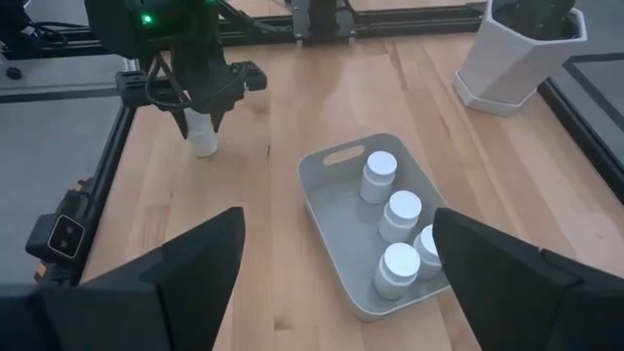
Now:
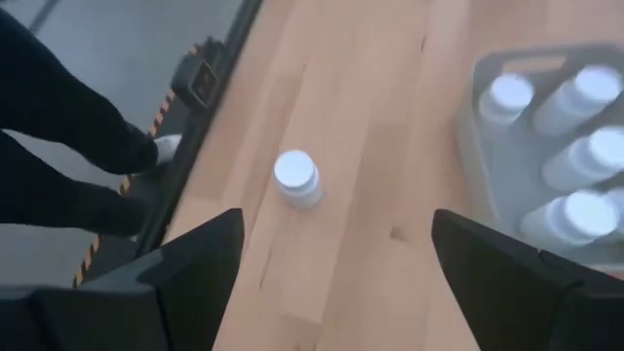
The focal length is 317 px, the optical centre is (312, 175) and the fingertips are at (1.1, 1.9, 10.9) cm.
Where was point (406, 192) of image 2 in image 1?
[280, 281]
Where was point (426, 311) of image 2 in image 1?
out of view
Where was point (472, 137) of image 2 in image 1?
[313, 219]
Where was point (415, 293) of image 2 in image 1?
out of view
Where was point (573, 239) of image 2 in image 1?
[403, 282]
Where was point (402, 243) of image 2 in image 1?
[286, 331]
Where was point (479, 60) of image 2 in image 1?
[301, 161]
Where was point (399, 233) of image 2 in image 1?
[282, 322]
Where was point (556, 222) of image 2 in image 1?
[386, 273]
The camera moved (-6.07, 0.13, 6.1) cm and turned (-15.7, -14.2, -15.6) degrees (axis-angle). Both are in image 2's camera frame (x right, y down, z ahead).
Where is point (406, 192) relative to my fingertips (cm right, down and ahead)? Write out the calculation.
In image 1: (280, 281)
Lens distortion: small
Corrected for the turn = (280, 281) rotated by (15.7, 14.2, 15.6) degrees = (344, 190)
Disparity in x = 344 − 406 = -62 px
Pixels from centre = 344 − 312 = 32 px
Depth = (focal length × move right − pixels from centre × move ahead) ÷ disparity = (317 × (-6.07) − 32 × 6.1) ÷ (-62) = (-1924.19 − 195.2) ÷ (-62) = -2119.39 ÷ (-62) = 34.2 cm
Right of the camera = (x − centre x) × depth ÷ focal length = (406 − 312) × 34.2 ÷ 317 = 10.1 cm
Down from the camera = (y − centre y) × depth ÷ focal length = (192 − 175) × 34.2 ÷ 317 = 1.8 cm
Offset = (right, down, depth) − fingertips = (10.1, 1.8, 34.2) − (1.1, 1.9, 10.9) = (9.0, -0.1, 23.3) cm
Between the fingers? no
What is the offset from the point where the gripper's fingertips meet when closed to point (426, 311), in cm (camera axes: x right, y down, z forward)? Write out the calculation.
In image 1: out of view, so can't triangulate
Estimated depth ≈ 29.6 cm
Right of the camera = (x − centre x) × depth ÷ focal length = (426 − 312) × 29.6 ÷ 317 = 10.6 cm
Down from the camera = (y − centre y) × depth ÷ focal length = (311 − 175) × 29.6 ÷ 317 = 12.7 cm
Offset = (right, down, depth) − fingertips = (10.6, 12.7, 29.6) − (1.1, 1.9, 10.9) = (9.5, 10.8, 18.7) cm
Between the fingers? no
